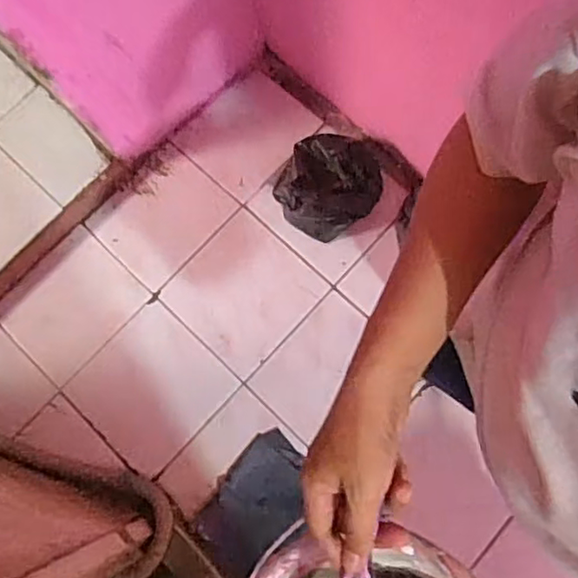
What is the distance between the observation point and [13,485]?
4.084 ft

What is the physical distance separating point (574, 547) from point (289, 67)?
1.309 m

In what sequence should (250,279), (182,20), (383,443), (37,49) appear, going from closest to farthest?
(383,443)
(37,49)
(182,20)
(250,279)

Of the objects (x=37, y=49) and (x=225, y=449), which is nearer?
(x=37, y=49)

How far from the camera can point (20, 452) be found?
1.419m

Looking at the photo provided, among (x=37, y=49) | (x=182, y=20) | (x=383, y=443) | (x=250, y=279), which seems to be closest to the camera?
(x=383, y=443)

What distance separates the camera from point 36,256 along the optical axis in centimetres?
148.4

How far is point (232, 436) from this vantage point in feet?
4.579

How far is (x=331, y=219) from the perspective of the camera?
4.553ft

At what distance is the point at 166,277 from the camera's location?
4.892 ft

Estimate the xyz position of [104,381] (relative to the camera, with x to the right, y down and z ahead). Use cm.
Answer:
(-42.0, 20.4, 146.5)

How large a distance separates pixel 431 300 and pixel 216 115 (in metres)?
1.216

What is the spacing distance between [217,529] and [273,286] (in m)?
0.528

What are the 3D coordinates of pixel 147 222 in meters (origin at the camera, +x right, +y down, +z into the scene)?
(-0.345, -0.168, 1.529)

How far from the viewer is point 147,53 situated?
4.454 feet

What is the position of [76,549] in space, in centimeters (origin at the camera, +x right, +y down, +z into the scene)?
(-33.1, 40.2, 103.2)

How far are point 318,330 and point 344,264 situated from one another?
16.8 centimetres

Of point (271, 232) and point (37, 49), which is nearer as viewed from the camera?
point (37, 49)

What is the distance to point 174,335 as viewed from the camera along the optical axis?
1.455m

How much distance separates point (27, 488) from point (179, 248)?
58.9cm

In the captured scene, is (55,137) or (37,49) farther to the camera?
(55,137)

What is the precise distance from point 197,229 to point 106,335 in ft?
1.062

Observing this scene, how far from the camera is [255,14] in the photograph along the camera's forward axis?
1.359 m
